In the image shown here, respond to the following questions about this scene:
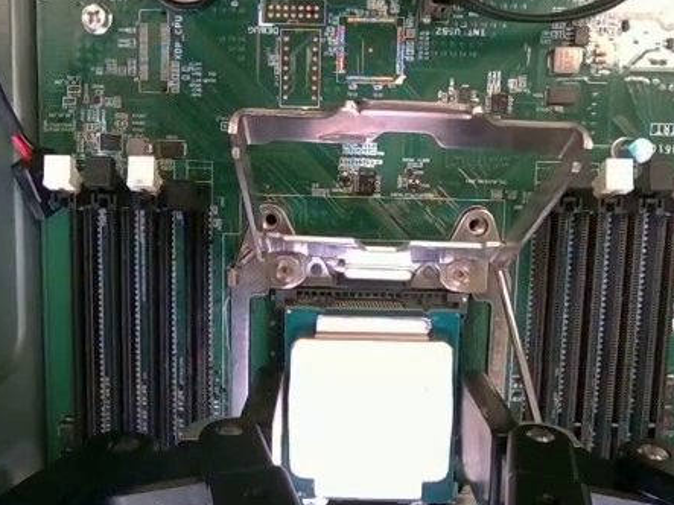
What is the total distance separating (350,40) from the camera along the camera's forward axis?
15.6cm

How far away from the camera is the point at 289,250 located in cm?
16.0

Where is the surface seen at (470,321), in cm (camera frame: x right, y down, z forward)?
(3.7, 1.9, 16.6)

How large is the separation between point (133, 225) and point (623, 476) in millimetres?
126

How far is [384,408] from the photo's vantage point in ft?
0.486

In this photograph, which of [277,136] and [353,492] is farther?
[353,492]

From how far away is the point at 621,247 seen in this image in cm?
16.1

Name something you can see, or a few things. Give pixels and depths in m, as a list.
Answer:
- motherboard socket [361, 298]: 0.162 m
- cpu [370, 417]: 0.148 m

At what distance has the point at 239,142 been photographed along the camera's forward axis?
0.102m

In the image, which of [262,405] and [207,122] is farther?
[207,122]

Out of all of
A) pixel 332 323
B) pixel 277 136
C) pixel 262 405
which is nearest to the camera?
pixel 277 136

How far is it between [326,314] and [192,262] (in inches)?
1.55

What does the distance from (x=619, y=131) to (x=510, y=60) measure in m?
0.035

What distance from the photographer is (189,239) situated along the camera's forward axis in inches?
6.34

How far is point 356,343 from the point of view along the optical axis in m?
0.147

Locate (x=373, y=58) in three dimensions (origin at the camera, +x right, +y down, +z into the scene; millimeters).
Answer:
(10, -52, 157)

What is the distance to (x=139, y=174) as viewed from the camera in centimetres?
14.2

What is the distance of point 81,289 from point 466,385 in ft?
0.342
